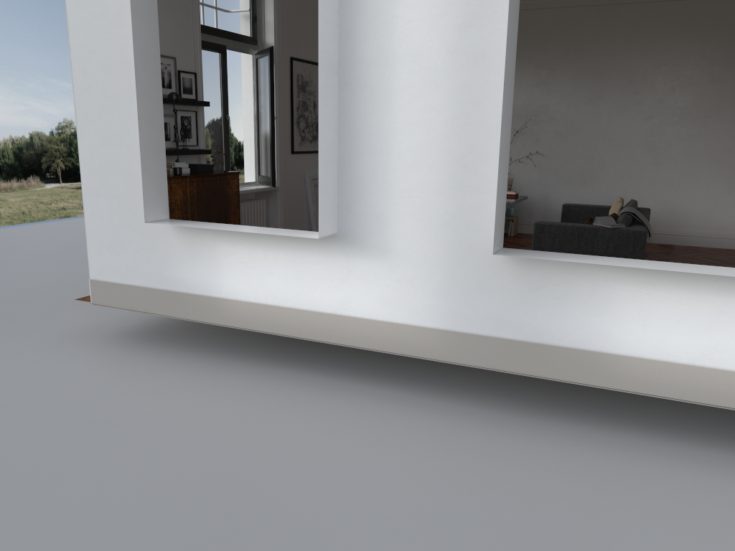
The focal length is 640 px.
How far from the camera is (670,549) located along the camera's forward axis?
3.23m

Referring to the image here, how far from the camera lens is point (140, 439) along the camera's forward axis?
428 cm

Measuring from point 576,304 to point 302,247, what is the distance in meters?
2.11

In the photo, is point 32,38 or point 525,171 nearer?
point 32,38

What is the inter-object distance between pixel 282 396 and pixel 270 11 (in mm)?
5665

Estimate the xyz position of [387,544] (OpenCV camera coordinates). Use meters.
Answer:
(0.10, 1.29, 3.23)

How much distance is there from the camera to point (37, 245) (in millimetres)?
11437

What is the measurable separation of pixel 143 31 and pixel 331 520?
13.0 ft

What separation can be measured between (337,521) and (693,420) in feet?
9.55

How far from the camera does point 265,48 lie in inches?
336

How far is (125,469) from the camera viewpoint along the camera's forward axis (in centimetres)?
390

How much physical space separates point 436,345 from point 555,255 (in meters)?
1.13

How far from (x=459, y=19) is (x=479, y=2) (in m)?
0.16

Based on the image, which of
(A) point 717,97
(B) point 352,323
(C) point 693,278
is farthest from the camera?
(A) point 717,97

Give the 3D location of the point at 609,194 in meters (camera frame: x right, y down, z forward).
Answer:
(3.96, -1.55, 10.43)

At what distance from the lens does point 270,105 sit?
8.06 metres

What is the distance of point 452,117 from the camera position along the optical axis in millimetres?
4334

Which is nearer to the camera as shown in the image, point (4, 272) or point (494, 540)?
point (494, 540)

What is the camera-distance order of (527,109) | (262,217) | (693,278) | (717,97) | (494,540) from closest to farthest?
1. (494,540)
2. (693,278)
3. (262,217)
4. (717,97)
5. (527,109)

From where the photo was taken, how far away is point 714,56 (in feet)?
31.0

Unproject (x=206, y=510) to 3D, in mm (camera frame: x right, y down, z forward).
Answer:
(-884, 1214, 3492)

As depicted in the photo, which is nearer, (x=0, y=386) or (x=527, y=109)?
(x=0, y=386)

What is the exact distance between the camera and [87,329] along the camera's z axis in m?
6.63
